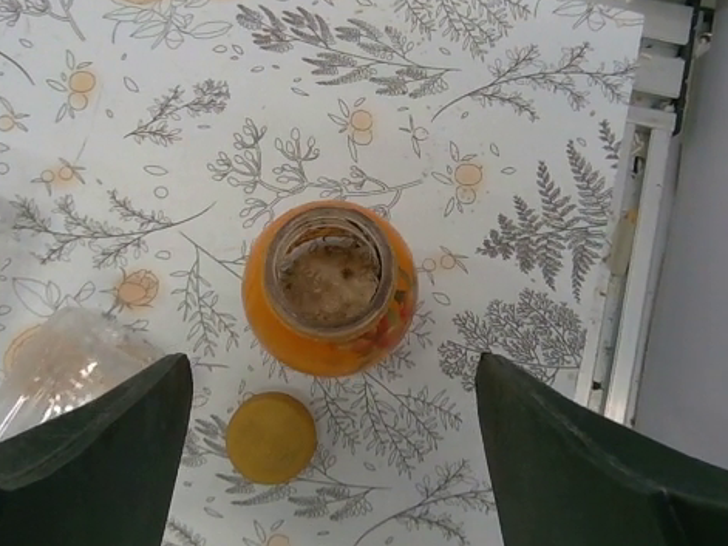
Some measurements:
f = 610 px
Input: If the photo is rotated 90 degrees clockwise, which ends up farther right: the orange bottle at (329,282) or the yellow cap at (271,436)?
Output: The orange bottle.
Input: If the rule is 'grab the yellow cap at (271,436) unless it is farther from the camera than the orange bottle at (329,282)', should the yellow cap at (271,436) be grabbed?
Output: No.
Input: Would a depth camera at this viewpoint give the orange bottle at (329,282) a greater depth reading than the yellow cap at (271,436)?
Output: No.
